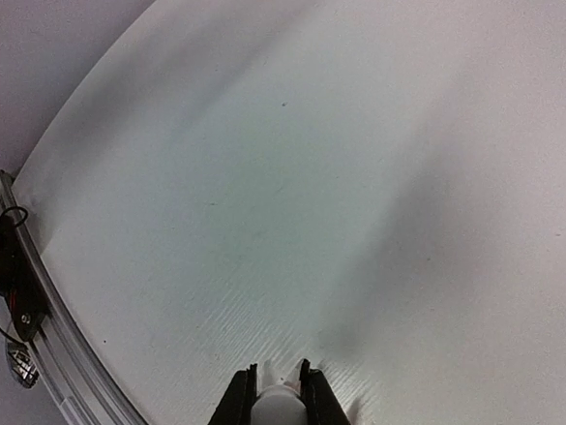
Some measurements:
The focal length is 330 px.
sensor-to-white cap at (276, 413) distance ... 0.071 m.
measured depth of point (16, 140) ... 0.412 m.
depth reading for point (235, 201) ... 0.299 m.
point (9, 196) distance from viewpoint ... 0.398 m.
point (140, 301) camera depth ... 0.299 m.
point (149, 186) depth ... 0.332 m.
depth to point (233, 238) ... 0.290 m.
